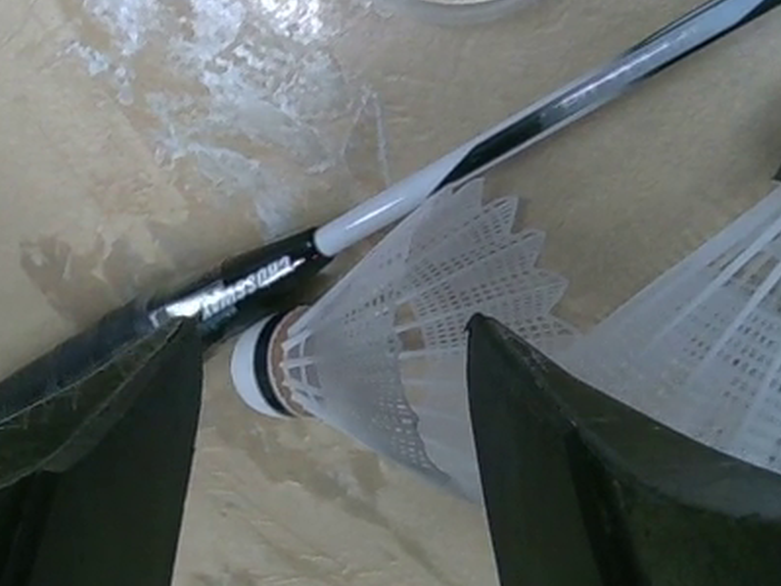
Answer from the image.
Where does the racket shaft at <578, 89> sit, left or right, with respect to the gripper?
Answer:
Right.
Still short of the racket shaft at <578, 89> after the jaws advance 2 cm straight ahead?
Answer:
Yes.
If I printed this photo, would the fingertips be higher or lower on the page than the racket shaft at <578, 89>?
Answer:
Lower.
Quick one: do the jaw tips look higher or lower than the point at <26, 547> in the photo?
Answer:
Higher.
